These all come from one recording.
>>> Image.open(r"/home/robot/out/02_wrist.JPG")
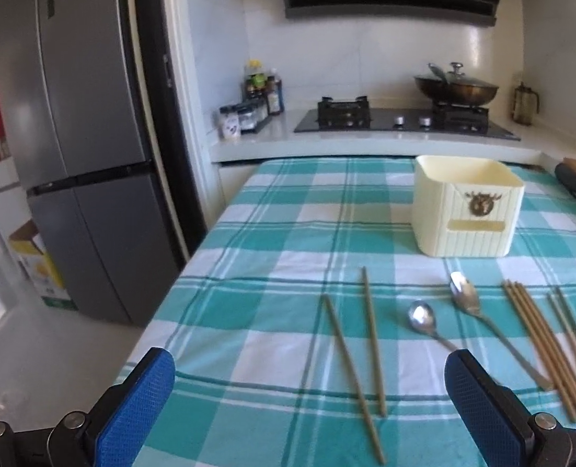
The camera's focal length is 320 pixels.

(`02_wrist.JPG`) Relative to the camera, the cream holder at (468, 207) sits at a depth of 15.8 in.
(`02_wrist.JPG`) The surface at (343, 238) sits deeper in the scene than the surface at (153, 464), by 11.9 in.
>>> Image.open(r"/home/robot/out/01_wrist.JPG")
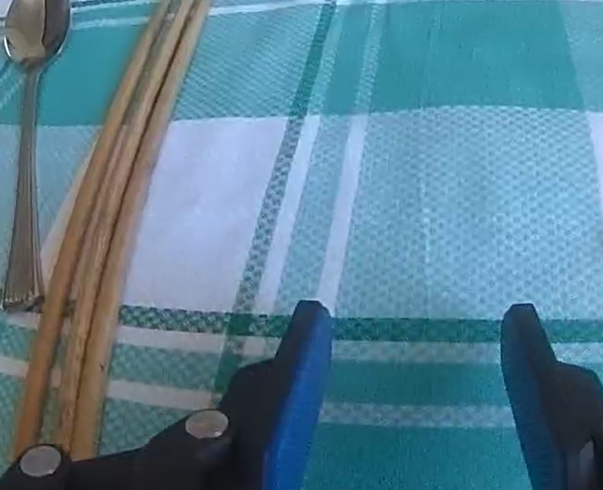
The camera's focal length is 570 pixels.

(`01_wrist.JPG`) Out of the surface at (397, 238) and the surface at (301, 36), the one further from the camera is the surface at (301, 36).
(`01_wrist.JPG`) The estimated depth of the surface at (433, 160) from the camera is 6.6 in.
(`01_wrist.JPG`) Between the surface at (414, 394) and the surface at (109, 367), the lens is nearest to the surface at (414, 394).
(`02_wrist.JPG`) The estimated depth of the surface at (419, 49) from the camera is 44.9 in.
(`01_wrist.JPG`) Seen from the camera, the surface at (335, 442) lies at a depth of 5.0 in.
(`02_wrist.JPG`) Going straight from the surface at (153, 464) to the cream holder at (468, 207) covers 19.3 in.
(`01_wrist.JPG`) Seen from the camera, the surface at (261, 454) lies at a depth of 3.1 in.
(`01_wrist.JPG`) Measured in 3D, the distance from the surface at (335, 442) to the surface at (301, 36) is 6.3 in.
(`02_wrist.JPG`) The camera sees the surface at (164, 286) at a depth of 47.1 in.
